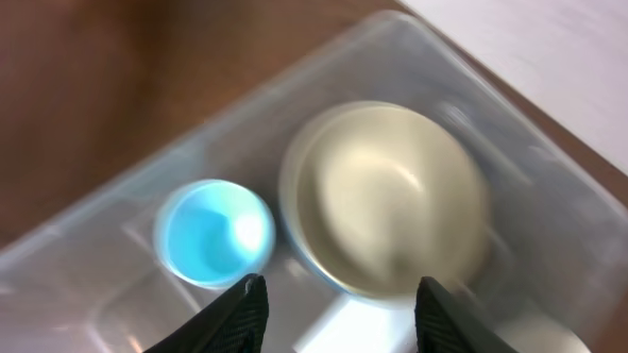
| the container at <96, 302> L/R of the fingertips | left |
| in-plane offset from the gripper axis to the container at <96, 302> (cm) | left 21.5, down 15.6 |
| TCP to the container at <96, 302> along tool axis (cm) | 15.6 |
